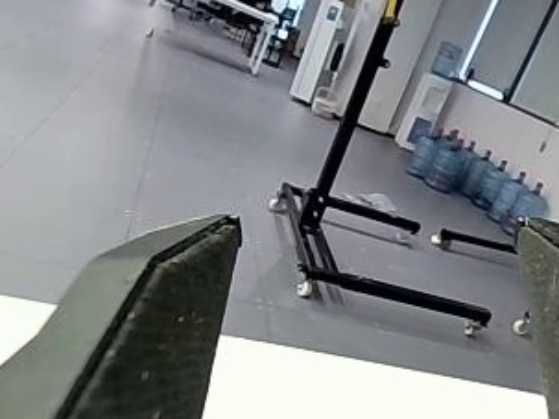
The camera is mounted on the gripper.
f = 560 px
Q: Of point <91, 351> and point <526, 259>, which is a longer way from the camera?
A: point <526, 259>
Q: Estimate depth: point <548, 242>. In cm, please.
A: 8.1
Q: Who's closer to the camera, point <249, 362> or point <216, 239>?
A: point <216, 239>
